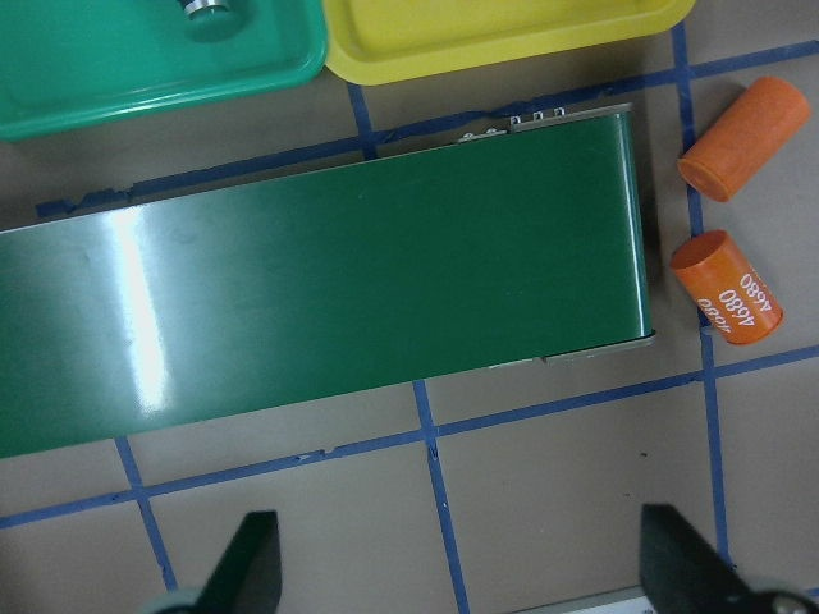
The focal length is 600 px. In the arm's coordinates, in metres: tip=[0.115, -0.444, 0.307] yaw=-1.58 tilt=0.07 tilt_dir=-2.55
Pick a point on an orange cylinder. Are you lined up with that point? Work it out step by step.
Orange cylinder: pixel (765, 115)
Where the gripper would land: (415, 332)
Offset right in the image ~ 0.246 m
Offset up in the image ~ 0.138 m
Image right, in the arm's axes = (cos(yaw), sin(yaw)) = (cos(-1.58), sin(-1.58)) = (-0.009, -1.000)
Image up, in the arm's axes = (-sin(yaw), cos(yaw)) = (1.000, -0.009)
Move = offset right * image right + offset up * image up = 0.246 * (-0.009, -1.000) + 0.138 * (1.000, -0.009) = (0.136, -0.247) m
Target = tip + move = (0.115, -0.444) + (0.136, -0.247) = (0.251, -0.691) m
Distance to move = sqrt(0.136**2 + (-0.247)**2) = 0.282 m
Lined up (within 0.02 m)? 0.282 >= 0.02, so no
